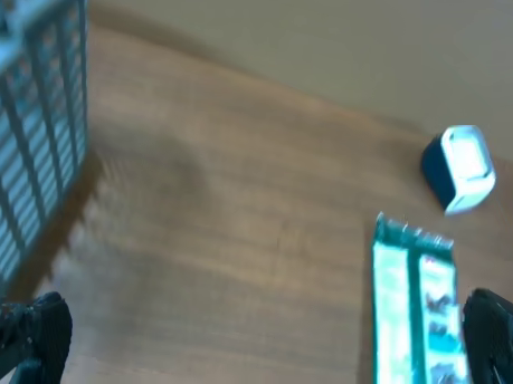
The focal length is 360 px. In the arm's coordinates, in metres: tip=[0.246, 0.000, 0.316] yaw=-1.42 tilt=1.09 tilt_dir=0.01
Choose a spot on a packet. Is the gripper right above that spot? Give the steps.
Packet: at (420, 354)
Spot straight below the gripper: below the image
Gap right in the image ≈ 0.282 m
Gap up in the image ≈ 0.061 m
Image right, in the arm's axes = (cos(yaw), sin(yaw)) = (cos(-1.42), sin(-1.42)) = (0.150, -0.989)
Image up, in the arm's axes = (-sin(yaw), cos(yaw)) = (0.989, 0.150)
Move = gap right × image right + gap up × image up = 0.282 × (0.150, -0.989) + 0.061 × (0.989, 0.150) = (0.103, -0.270) m
New position = tip + move = (0.246, 0.000) + (0.103, -0.270) = (0.349, -0.270) m
Length of the move = √(0.103² + (-0.270)²) = 0.289 m
Lined up (within 0.02 m)? 0.289 ≥ 0.02, so no
